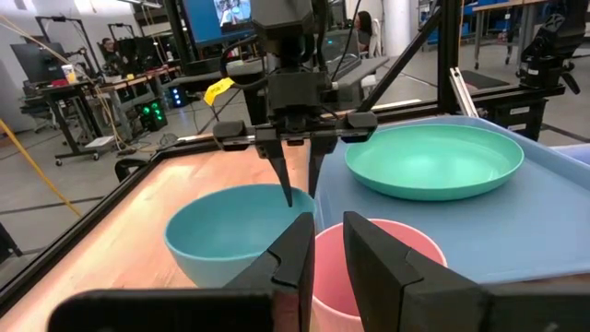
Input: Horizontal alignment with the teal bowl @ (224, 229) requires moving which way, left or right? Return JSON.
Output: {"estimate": "left"}
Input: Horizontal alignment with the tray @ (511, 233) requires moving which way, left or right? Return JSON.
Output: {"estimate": "right"}
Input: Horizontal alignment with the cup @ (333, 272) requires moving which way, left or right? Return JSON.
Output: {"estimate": "right"}
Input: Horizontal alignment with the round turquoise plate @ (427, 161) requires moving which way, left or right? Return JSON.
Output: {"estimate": "right"}
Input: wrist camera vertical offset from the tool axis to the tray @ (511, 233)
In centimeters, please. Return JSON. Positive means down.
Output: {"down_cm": 11.8}
